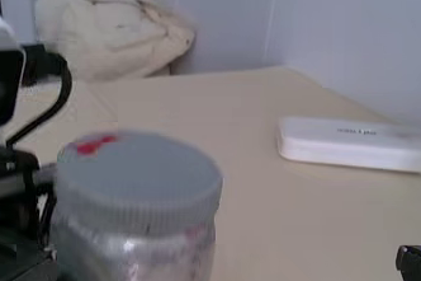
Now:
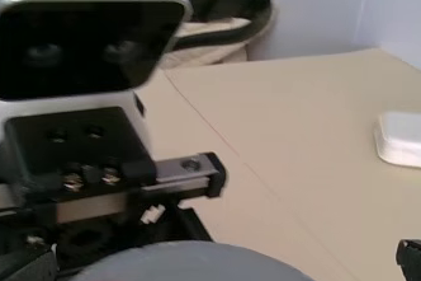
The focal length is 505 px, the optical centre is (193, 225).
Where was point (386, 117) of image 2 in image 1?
[285, 121]
